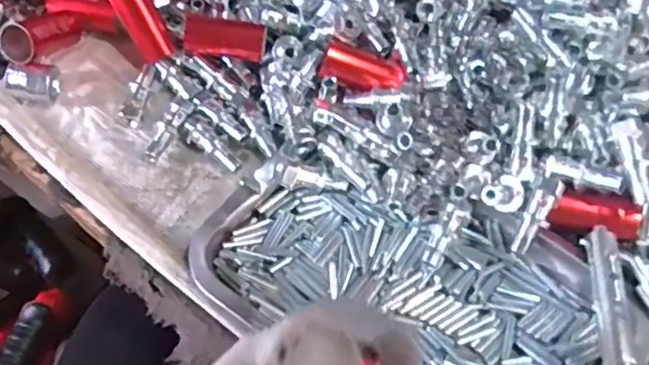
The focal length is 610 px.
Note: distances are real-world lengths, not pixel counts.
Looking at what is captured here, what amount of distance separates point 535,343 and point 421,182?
12.4 cm

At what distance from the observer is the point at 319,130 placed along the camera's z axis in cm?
42.5

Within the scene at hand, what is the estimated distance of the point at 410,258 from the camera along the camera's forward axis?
0.422m

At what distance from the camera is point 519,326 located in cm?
41.4

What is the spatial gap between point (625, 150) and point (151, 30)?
13.38 inches

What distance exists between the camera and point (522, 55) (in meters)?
0.441

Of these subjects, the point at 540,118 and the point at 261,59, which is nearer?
the point at 540,118

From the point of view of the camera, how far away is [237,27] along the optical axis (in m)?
0.478

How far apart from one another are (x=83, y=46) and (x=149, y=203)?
156 millimetres

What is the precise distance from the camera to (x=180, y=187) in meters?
0.440

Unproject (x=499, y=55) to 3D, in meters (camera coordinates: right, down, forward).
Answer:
(0.121, -0.089, 0.441)

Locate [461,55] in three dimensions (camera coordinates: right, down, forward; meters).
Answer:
(0.095, -0.089, 0.440)

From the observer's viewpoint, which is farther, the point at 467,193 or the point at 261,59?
the point at 261,59

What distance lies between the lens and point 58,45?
474 mm

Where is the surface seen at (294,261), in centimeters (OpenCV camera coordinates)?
(-2.1, 5.2, 41.1)

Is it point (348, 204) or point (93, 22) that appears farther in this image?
point (93, 22)

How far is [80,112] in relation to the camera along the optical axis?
1.488 ft

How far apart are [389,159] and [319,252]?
79mm

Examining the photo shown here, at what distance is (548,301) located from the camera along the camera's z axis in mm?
422

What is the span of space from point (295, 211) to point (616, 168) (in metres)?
0.206

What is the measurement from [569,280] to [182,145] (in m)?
0.284
